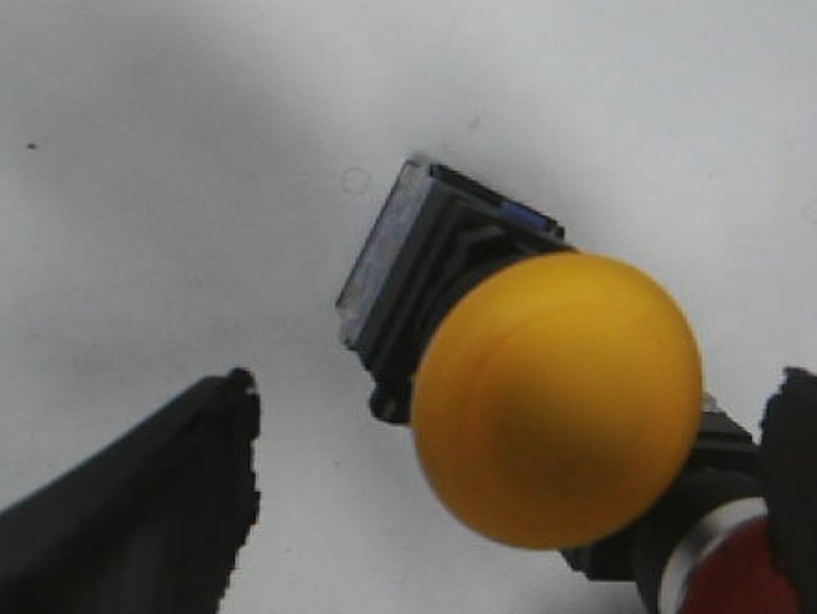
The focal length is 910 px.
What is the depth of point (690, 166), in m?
0.20
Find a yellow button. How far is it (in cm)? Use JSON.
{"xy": [560, 375], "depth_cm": 11.3}
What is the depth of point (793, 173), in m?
0.21
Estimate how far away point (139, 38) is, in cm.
16.1
